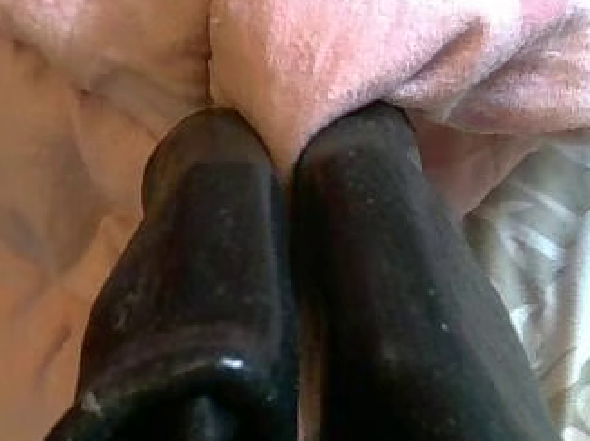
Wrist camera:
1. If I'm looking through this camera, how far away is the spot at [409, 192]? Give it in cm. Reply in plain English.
The spot at [409, 192] appears at a camera distance of 6.5 centimeters.
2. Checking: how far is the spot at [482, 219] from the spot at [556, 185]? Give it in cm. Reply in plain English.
From the spot at [482, 219] to the spot at [556, 185] it is 2.6 centimeters.
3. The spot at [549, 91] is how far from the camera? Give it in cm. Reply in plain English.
The depth of the spot at [549, 91] is 10.5 centimeters.
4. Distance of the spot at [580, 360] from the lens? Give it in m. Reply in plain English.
The depth of the spot at [580, 360] is 0.242 meters.
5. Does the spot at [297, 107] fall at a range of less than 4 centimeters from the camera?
no
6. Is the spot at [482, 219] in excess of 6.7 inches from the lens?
yes
